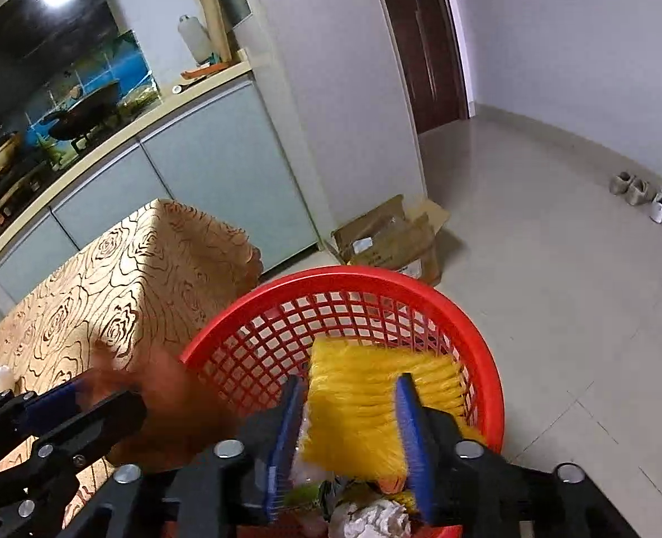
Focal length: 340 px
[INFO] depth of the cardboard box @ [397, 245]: 92.2 centimeters
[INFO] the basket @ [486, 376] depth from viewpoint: 14.5 centimeters
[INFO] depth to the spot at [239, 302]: 23.9 centimeters
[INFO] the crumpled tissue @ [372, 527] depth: 16.8 centimeters
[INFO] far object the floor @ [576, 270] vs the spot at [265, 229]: the spot at [265, 229]
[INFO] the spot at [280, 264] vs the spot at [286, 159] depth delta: 26.1 centimeters
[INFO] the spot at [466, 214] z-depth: 127.5 centimeters
